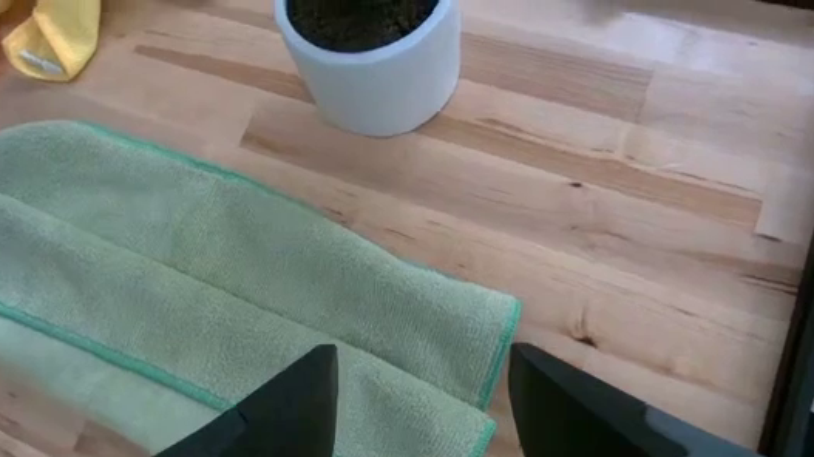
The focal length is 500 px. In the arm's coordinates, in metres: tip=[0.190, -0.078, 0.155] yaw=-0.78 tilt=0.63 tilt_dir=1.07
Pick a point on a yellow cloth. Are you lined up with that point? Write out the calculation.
Yellow cloth: pixel (51, 44)
Where the gripper would land, going straight down: (464, 387)
Error right in the picture ≈ -0.279 m
Error up in the picture ≈ 0.238 m
Picture right, in the arm's axes = (cos(yaw), sin(yaw)) = (cos(-0.78), sin(-0.78)) = (0.711, -0.703)
Picture up, in the arm's axes = (-sin(yaw), cos(yaw)) = (0.703, 0.711)
Move = error right * picture right + error up * picture up = -0.279 * (0.711, -0.703) + 0.238 * (0.703, 0.711) = (-0.031, 0.365) m
New position = tip + move = (0.190, -0.078) + (-0.031, 0.365) = (0.159, 0.287) m
Length of the move = sqrt((-0.031)^2 + 0.365^2) = 0.366 m
Lined up (within 0.02 m)? 0.366 >= 0.02, so no
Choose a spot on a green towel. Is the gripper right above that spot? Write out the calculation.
Green towel: pixel (102, 261)
Where the gripper would land, going straight down: (464, 387)
Error right in the picture ≈ -0.232 m
Error up in the picture ≈ 0.081 m
Picture right, in the arm's axes = (cos(yaw), sin(yaw)) = (cos(-0.78), sin(-0.78)) = (0.711, -0.703)
Picture up, in the arm's axes = (-sin(yaw), cos(yaw)) = (0.703, 0.711)
Move = error right * picture right + error up * picture up = -0.232 * (0.711, -0.703) + 0.081 * (0.703, 0.711) = (-0.108, 0.221) m
New position = tip + move = (0.190, -0.078) + (-0.108, 0.221) = (0.082, 0.143) m
Length of the move = sqrt((-0.108)^2 + 0.221^2) = 0.246 m
Lined up (within 0.02 m)? 0.246 >= 0.02, so no
